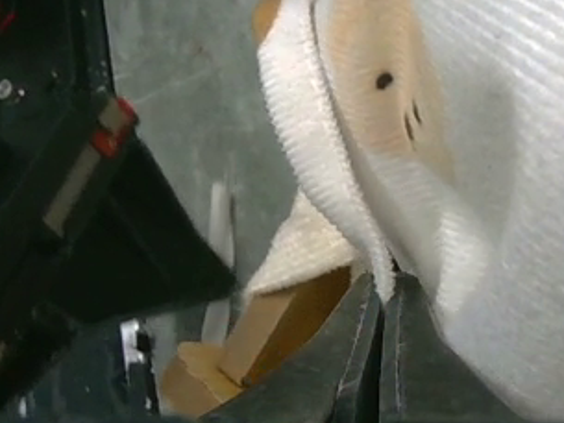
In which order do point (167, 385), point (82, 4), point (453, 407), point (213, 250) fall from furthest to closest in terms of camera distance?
point (82, 4), point (213, 250), point (167, 385), point (453, 407)

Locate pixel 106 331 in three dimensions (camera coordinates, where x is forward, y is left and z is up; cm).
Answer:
(32.6, 7.2, -5.1)

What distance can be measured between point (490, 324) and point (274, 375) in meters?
0.028

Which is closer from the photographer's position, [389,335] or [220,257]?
[389,335]

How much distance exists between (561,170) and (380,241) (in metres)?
0.059

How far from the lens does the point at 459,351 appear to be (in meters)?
0.098

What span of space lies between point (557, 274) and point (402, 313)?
1.85 inches

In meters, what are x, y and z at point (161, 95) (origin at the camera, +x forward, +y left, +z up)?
(0.346, 0.053, 0.053)

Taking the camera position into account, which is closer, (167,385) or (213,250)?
(167,385)

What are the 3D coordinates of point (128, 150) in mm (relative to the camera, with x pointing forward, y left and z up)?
(243, 48, 19)

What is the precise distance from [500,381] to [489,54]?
41 mm

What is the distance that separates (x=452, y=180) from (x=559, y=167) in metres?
0.033

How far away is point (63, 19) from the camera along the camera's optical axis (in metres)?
0.381

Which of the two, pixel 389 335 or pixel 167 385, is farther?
pixel 167 385

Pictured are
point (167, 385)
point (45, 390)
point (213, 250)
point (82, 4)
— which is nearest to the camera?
point (167, 385)

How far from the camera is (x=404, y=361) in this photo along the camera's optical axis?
9.6 cm

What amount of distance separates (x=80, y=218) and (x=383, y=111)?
0.393ft

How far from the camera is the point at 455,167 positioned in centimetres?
9.8

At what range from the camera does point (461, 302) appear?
10.0cm

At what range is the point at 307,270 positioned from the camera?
0.523ft

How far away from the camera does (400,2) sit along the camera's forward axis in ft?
0.329

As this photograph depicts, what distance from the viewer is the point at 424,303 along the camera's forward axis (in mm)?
122

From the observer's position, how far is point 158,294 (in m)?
0.256
